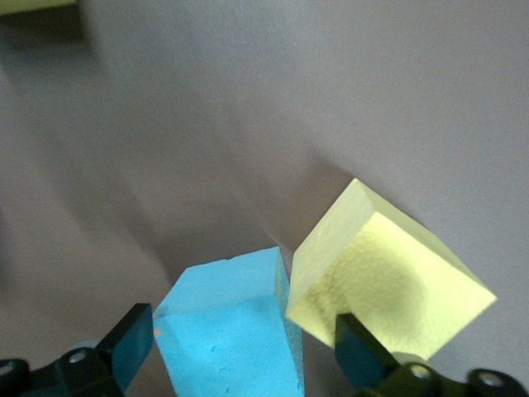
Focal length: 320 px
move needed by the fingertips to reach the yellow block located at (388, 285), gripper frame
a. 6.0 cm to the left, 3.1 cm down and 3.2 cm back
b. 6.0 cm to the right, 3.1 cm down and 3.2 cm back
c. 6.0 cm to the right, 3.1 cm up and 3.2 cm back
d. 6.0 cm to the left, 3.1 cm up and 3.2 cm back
c
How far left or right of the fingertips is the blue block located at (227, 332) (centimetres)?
0.8 cm to the left.
